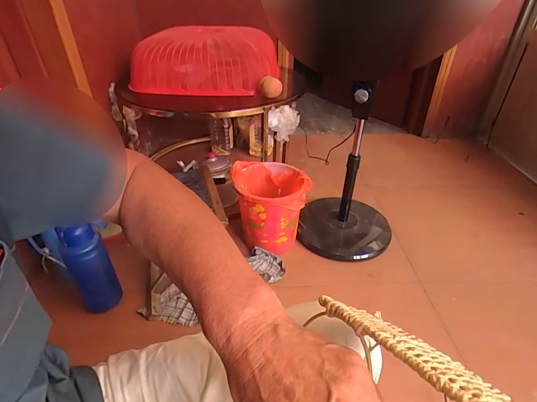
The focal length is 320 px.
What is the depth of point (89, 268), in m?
0.854
